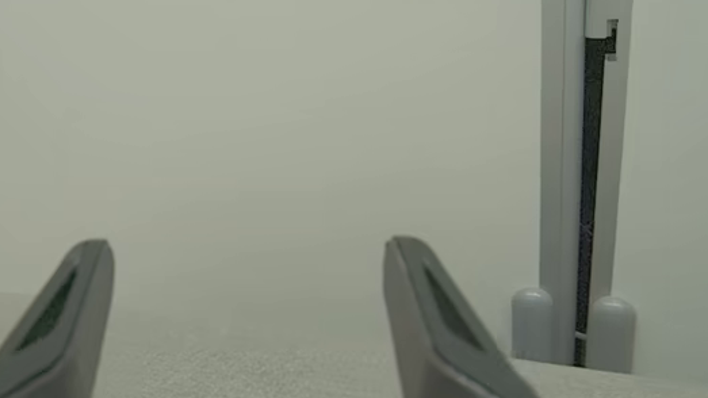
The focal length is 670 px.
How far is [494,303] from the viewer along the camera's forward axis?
0.71 meters

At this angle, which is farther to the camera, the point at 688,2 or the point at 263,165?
the point at 263,165

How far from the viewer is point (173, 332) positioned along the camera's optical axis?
1.467ft

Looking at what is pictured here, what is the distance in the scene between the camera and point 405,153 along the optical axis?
0.69m

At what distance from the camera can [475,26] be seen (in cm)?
62.4

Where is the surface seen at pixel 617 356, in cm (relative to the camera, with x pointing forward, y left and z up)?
(68.0, -24.6, -15.0)

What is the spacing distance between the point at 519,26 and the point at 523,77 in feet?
0.15

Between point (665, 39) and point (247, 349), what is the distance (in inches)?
16.53

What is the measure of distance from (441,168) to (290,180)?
0.17 meters

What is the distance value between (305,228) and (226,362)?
362 millimetres

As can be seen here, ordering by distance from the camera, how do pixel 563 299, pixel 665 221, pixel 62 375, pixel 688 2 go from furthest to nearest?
1. pixel 563 299
2. pixel 665 221
3. pixel 688 2
4. pixel 62 375

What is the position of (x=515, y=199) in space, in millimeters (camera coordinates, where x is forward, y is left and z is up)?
(670, -150, -1)

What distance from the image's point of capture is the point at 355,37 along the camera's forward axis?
2.164ft

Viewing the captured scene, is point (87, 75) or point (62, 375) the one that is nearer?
point (62, 375)

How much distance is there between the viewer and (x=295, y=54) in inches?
26.93

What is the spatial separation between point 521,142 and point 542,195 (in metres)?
0.06

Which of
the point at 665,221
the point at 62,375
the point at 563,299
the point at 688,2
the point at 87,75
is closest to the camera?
the point at 62,375

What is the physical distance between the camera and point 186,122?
754 mm

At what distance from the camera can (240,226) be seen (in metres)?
0.78

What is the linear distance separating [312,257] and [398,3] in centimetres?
29.5

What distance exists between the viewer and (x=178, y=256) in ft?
2.73

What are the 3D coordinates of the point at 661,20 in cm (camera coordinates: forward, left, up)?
(57.8, -24.2, 14.2)
